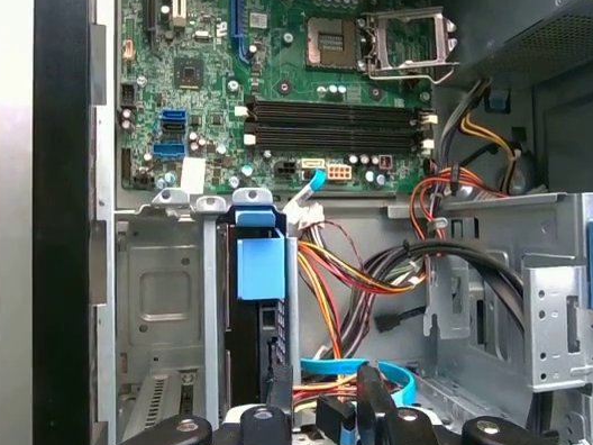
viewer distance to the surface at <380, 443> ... 11.3 centimetres
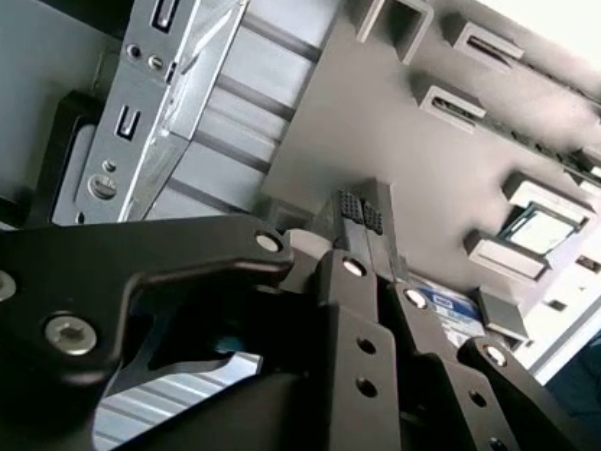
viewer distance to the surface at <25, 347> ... 6.7 centimetres
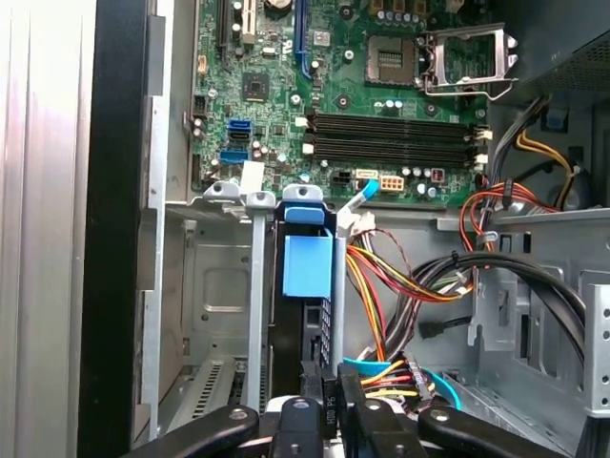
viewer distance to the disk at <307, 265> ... 16.2 centimetres
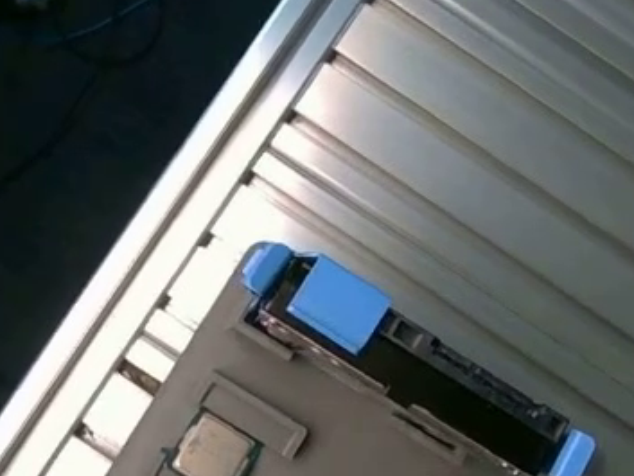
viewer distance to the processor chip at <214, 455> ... 34.3 centimetres
